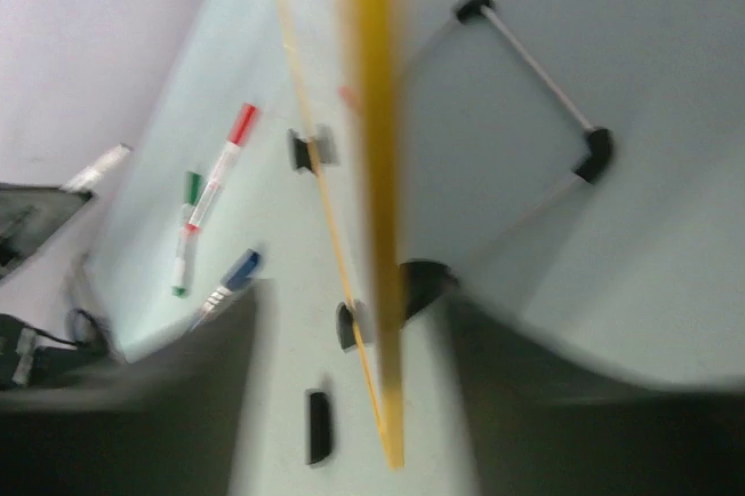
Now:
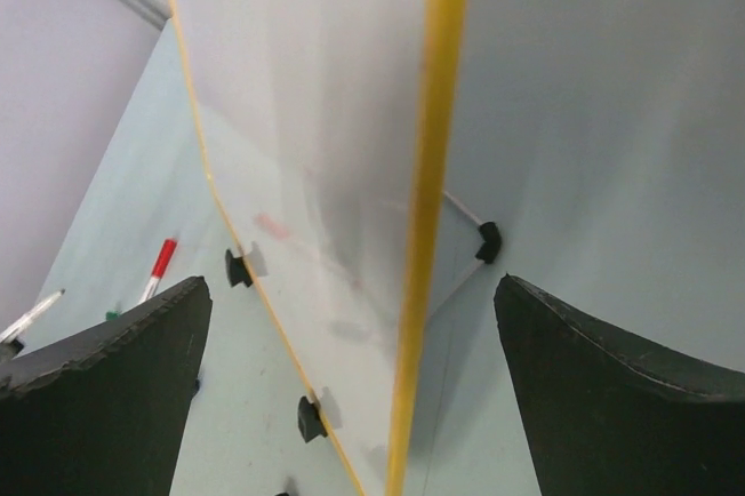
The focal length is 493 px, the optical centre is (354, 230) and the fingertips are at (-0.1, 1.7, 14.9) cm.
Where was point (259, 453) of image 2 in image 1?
[302, 341]
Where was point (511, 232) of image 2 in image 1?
[624, 145]
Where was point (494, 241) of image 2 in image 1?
[601, 155]
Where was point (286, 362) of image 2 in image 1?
[333, 263]
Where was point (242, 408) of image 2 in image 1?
[292, 295]
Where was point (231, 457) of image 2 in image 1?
[277, 340]
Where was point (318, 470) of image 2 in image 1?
[350, 378]
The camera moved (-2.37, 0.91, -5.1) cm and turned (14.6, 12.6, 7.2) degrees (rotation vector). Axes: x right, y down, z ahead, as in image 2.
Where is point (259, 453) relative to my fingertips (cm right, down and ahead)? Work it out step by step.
In image 1: (302, 341)
Lens distortion: small
Without the rotation = (302, 341) rotated by (-14.6, -12.6, -7.2) degrees = (202, 508)
Parallax in x = 202 - 259 = -57 px
Pixels from centre = 202 - 354 = -152 px
Depth = (focal length * move right - pixels from centre * move ahead) / parallax = (493 * (-2.37) - (-152) * (-5.1)) / (-57) = (-1168.41 - 775.2) / (-57) = -1943.61 / (-57) = 34.1 cm
Right of the camera = (x - centre x) * depth / focal length = (259 - 354) * 34.1 / 493 = -6.6 cm
Down from the camera = (y - centre y) * depth / focal length = (453 - 230) * 34.1 / 493 = 15.4 cm
From the fingertips = (right, down, depth) - fingertips = (-6.6, 15.4, 34.1) - (-0.1, 1.7, 14.9) = (-6.5, 13.7, 19.2) cm
Between the fingers? no
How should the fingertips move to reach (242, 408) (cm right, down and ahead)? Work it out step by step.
In image 1: (292, 295)
Lens distortion: small
Without the rotation = (292, 295) rotated by (-14.6, -12.6, -7.2) degrees = (186, 454)
Parallax in x = 186 - 242 = -56 px
Pixels from centre = 186 - 354 = -168 px
Depth = (focal length * move right - pixels from centre * move ahead) / parallax = (493 * (-2.37) - (-168) * (-5.1)) / (-56) = (-1168.41 - 856.8) / (-56) = -2025.21 / (-56) = 36.2 cm
Right of the camera = (x - centre x) * depth / focal length = (242 - 354) * 36.2 / 493 = -8.2 cm
Down from the camera = (y - centre y) * depth / focal length = (408 - 230) * 36.2 / 493 = 13.1 cm
From the fingertips = (right, down, depth) - fingertips = (-8.2, 13.1, 36.2) - (-0.1, 1.7, 14.9) = (-8.1, 11.4, 21.3) cm
Between the fingers? no
